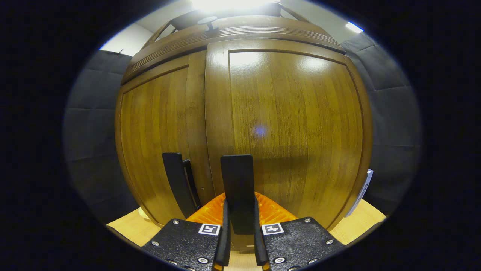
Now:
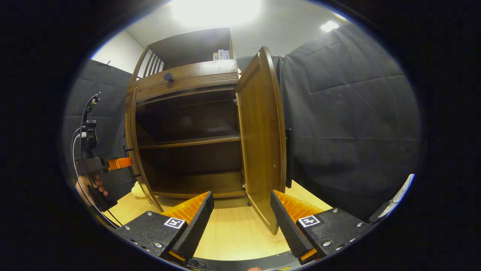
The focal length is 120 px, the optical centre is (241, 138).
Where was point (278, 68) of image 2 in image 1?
hidden
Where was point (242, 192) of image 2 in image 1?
hidden
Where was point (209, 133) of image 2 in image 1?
hidden
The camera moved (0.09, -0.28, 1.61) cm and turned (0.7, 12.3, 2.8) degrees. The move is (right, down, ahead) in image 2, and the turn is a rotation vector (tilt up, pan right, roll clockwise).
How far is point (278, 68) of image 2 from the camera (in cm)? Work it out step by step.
In image 1: hidden, so can't triangulate
Depth by eye ≈ 114.3 cm
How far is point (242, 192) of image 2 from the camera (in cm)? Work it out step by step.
In image 1: hidden, so can't triangulate
Depth by eye ≈ 48.7 cm
